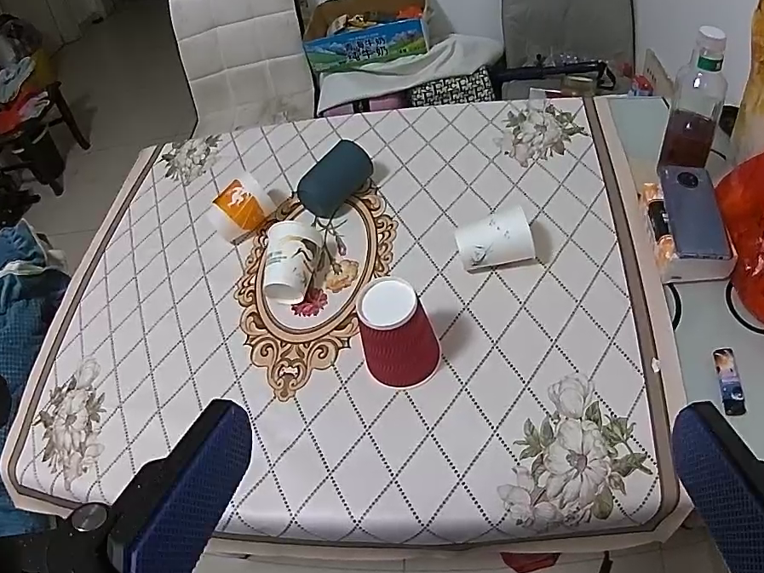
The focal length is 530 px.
1. If the photo were rotated 180 degrees, would the bottle at pixel (697,104) be to the left or right of the orange cup at pixel (240,202)?
Left.
2. If the only one of the red cup at pixel (399,330) and the dark teal cup at pixel (335,175) left unmoved is the one nearest the lens, is the red cup at pixel (399,330) left unmoved?
Yes.
3. Suppose the robot is aiming for the orange cup at pixel (240,202) but is positioned above the red cup at pixel (399,330) by mistake. To fix this, should it move left or right?
Left.
4. If a marble started at the phone box at pixel (693,209) and rolled straight toward the left edge of the photo, would it cross the photo's centre line?
Yes.
5. If a laser pointer's dot moved from the bottle at pixel (697,104) to the dark teal cup at pixel (335,175) on a screen displaying this picture, would it travel right or left?
Left.
